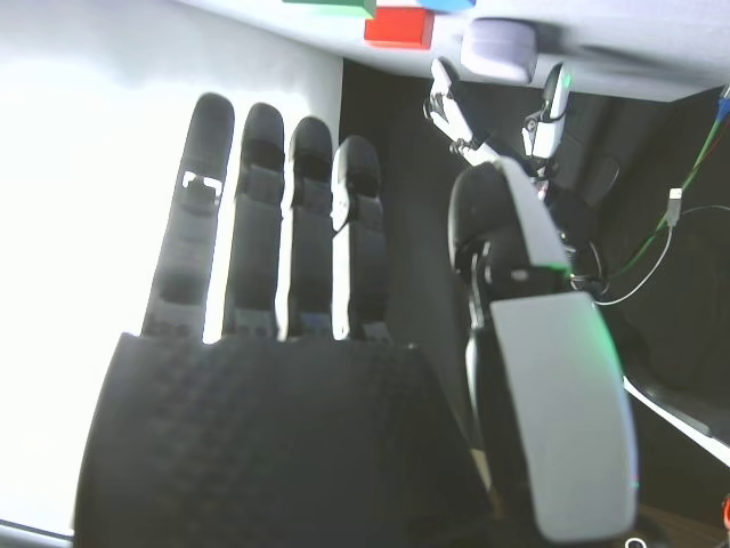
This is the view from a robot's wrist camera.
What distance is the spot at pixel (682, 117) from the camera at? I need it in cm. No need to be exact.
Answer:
Maybe 82 cm.
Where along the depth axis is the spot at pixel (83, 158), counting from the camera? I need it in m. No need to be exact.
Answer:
Its depth is about 0.45 m.
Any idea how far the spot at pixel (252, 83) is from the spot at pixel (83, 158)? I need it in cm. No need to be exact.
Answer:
Somewhere around 27 cm.
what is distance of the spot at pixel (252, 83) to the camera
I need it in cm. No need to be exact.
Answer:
That's 59 cm.
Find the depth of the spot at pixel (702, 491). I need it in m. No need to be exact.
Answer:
The spot at pixel (702, 491) sits about 1.01 m away.
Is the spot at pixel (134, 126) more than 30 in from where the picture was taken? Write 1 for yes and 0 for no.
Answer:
0
